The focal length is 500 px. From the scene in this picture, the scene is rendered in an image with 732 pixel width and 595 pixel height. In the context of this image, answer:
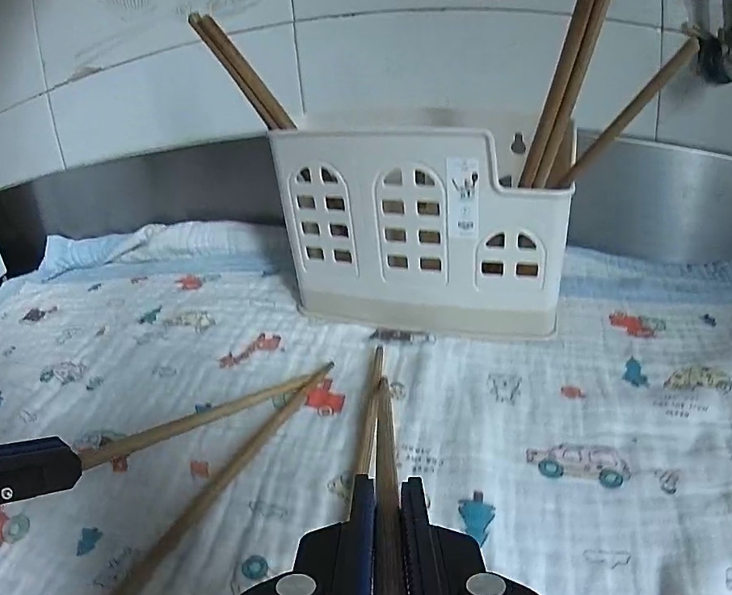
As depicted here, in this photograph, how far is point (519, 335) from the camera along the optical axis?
12.90 inches

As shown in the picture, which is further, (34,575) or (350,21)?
(350,21)

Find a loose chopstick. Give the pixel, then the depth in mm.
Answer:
(189, 512), 225 mm

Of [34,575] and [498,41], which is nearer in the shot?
[34,575]

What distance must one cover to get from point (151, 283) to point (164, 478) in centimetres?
25.8

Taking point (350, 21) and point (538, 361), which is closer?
point (538, 361)

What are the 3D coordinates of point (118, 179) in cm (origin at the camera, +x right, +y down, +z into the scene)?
(-27.9, -14.2, 50.7)

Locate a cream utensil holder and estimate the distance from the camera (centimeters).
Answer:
(427,229), 30.7 centimeters

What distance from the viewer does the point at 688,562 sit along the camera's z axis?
6.58 inches

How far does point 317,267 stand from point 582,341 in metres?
0.193

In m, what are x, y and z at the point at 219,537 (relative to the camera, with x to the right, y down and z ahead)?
(-0.072, 0.113, 0.213)

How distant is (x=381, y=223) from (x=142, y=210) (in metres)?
0.336

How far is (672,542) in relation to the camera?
0.587ft

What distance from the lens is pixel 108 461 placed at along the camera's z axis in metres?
0.261

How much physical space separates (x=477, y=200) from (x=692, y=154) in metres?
0.249

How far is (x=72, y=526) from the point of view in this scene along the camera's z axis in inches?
8.60

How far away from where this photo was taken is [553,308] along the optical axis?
1.043ft

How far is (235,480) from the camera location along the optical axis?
0.800 feet

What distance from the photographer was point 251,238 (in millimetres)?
479
